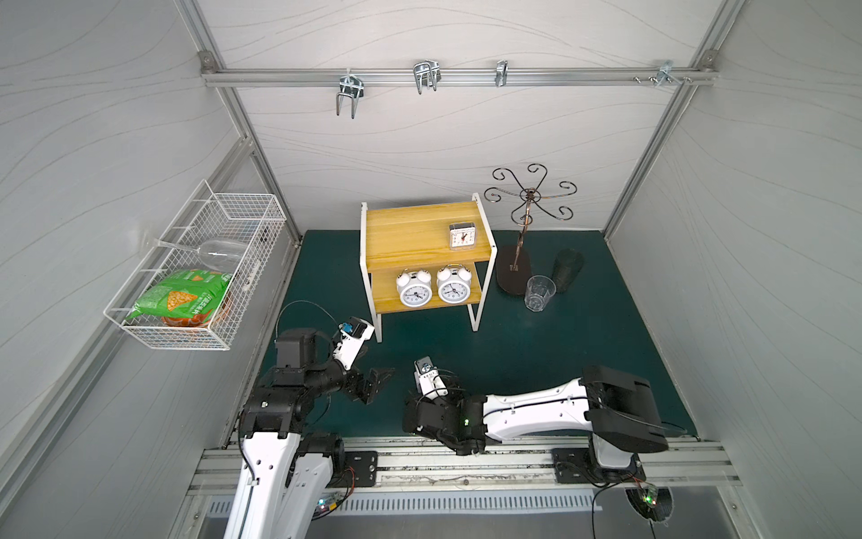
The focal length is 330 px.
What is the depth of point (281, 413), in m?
0.471
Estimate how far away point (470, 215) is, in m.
0.815
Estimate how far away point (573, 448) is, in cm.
77.6
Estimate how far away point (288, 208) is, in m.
1.154
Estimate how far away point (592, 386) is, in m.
0.456
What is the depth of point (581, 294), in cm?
109.1
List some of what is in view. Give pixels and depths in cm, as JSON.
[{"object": "white wire basket", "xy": [194, 283], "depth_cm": 58.8}, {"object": "green snack bag", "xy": [181, 298], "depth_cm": 54.8}, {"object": "dark tinted glass", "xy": [568, 263], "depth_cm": 98.5}, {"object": "clear drinking glass", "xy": [538, 289], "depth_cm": 103.7}, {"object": "copper wire cup stand", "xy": [513, 262], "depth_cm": 109.2}]
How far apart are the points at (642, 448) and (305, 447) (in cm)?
58.5
